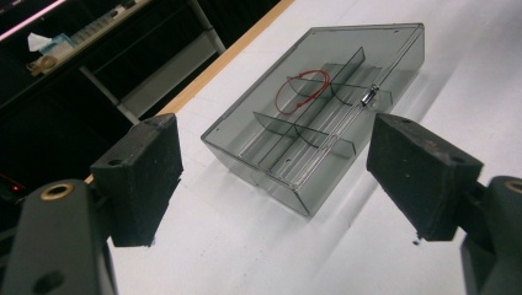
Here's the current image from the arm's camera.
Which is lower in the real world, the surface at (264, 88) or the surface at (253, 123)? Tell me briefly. Of the surface at (264, 88) and the surface at (253, 123), the surface at (253, 123) is lower.
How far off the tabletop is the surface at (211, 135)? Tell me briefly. Measured up from the tabletop, the surface at (211, 135) is at 4.3 cm.
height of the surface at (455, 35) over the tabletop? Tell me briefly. Relative to the tabletop, the height of the surface at (455, 35) is 0.0 cm.
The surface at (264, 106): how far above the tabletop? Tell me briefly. The surface at (264, 106) is 2.0 cm above the tabletop.
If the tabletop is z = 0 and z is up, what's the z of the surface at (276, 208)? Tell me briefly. Measured up from the tabletop, the surface at (276, 208) is at 0.0 cm.
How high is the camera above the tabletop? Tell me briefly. The camera is 18.0 cm above the tabletop.
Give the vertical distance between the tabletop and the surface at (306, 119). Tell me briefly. Relative to the tabletop, the height of the surface at (306, 119) is 1.6 cm.
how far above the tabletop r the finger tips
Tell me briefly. To bring its tips level with the tabletop, the hand must descend 11.2 cm.
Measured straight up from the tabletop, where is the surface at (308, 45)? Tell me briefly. Measured up from the tabletop, the surface at (308, 45) is at 3.6 cm.
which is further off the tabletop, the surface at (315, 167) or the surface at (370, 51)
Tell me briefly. The one that's higher is the surface at (315, 167).
